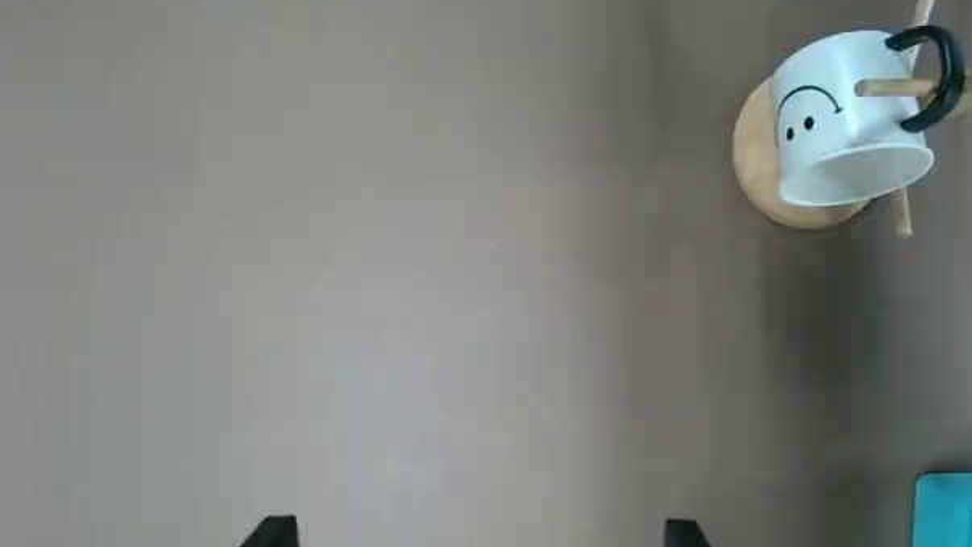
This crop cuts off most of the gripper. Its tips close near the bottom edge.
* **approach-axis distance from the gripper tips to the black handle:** 9.1 inches
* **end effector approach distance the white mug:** 9.8 inches
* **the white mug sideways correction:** 8.2 inches to the right
